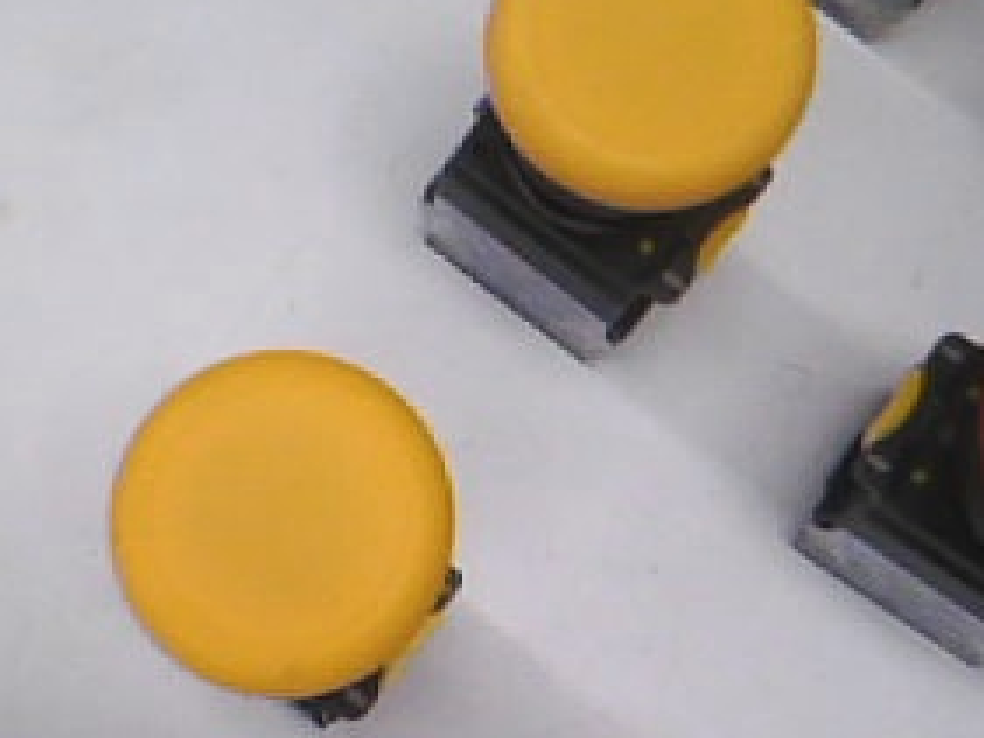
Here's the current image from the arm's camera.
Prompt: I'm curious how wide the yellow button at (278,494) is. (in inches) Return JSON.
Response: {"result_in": 1.5}

